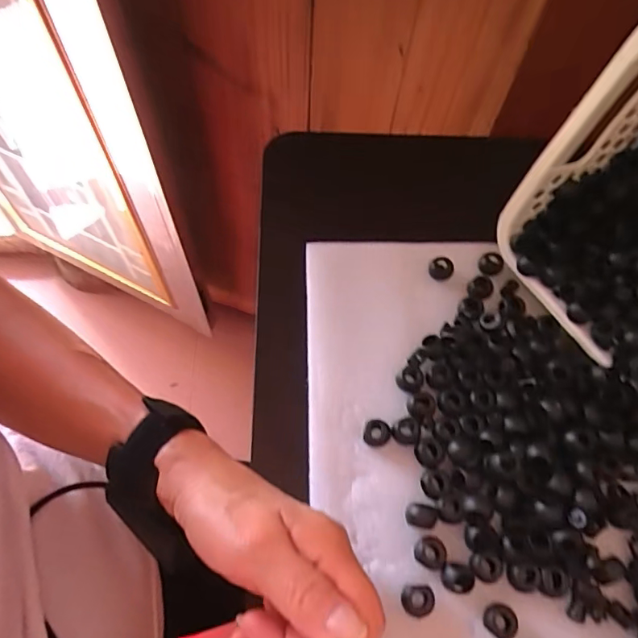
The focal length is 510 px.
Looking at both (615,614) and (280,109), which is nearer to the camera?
(615,614)

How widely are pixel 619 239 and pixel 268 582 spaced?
300 millimetres

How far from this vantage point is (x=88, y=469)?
1.219ft

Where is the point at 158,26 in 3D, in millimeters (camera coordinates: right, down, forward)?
(-186, -338, 599)

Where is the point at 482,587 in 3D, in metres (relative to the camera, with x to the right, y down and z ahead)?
(0.091, 0.149, 0.278)

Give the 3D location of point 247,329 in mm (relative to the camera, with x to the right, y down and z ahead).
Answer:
(-166, 26, 1192)

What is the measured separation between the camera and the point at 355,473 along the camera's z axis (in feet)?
1.016

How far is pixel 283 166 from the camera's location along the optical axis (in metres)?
0.434

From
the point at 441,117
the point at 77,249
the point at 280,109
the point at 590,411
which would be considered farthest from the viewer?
the point at 77,249

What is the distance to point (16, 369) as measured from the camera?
29.6 centimetres

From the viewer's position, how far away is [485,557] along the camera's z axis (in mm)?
277

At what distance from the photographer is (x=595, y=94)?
27.8cm

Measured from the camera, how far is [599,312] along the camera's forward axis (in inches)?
12.97

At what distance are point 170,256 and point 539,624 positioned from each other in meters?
0.741

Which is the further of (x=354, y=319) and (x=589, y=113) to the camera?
(x=354, y=319)

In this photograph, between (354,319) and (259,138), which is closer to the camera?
(354,319)

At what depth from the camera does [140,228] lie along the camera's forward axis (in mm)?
826

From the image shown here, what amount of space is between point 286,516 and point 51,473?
0.219m

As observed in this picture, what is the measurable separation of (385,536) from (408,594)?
3.3 centimetres

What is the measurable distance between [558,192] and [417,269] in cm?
10.6

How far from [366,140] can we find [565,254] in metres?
0.195

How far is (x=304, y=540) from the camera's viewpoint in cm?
22.8

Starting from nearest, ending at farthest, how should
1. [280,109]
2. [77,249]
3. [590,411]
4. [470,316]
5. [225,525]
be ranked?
[225,525], [590,411], [470,316], [280,109], [77,249]
